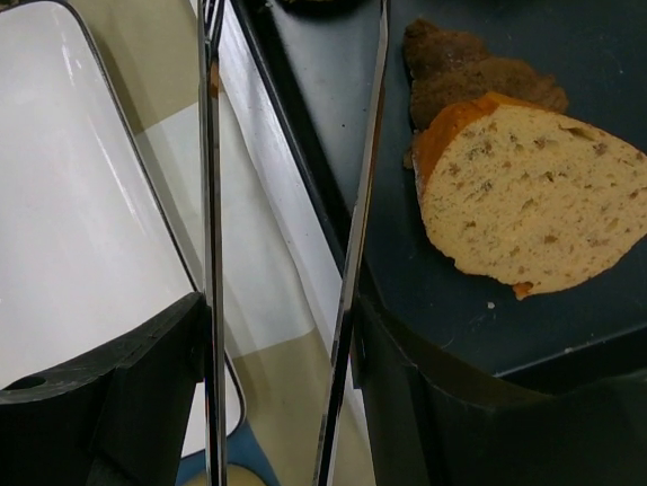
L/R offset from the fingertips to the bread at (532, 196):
102 mm to the right
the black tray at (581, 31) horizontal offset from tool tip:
153 mm to the right
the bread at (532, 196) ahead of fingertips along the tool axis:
51 mm
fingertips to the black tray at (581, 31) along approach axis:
152 mm
